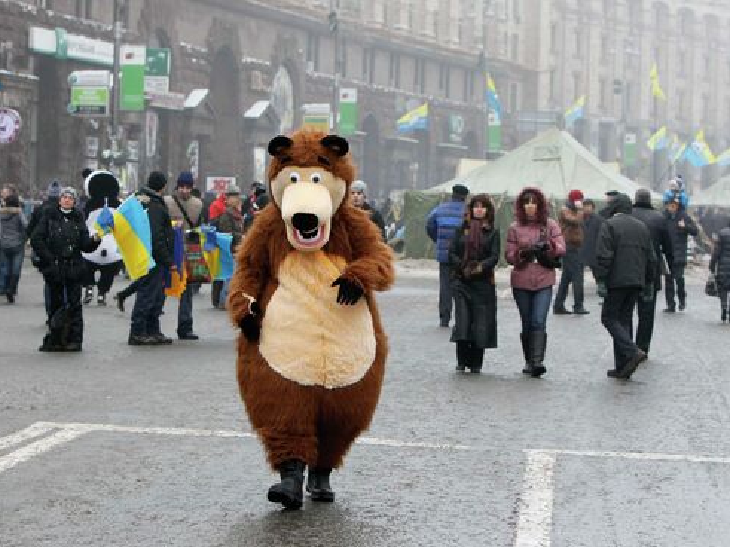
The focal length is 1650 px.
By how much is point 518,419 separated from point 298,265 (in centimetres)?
380

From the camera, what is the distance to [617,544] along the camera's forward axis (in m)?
7.00

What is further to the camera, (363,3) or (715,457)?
(363,3)

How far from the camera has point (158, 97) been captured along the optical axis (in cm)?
4579

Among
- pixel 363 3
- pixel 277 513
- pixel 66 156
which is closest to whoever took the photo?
pixel 277 513

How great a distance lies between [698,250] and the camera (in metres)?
46.5

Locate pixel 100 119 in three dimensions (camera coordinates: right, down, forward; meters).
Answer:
(-7.01, -4.08, 43.70)

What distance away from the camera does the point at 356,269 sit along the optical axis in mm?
7676

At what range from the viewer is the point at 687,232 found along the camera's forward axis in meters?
24.0

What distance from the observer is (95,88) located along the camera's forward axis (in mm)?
39261

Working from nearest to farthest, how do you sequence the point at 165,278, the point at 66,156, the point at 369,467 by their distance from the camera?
the point at 369,467 → the point at 165,278 → the point at 66,156

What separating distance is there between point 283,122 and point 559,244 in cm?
4253

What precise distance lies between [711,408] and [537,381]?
1.98 metres

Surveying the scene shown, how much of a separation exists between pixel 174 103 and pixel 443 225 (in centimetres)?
2959

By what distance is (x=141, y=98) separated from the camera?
39921mm

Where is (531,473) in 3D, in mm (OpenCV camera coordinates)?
(891, 1070, 8831)

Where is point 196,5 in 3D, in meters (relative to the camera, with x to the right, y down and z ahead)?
(-5.10, -8.15, 50.11)

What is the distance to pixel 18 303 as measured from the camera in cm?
2206

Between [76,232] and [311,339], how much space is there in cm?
831

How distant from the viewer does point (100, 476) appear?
842cm

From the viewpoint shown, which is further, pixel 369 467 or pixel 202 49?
pixel 202 49

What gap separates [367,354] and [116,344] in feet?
28.9

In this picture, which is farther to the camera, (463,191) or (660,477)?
(463,191)
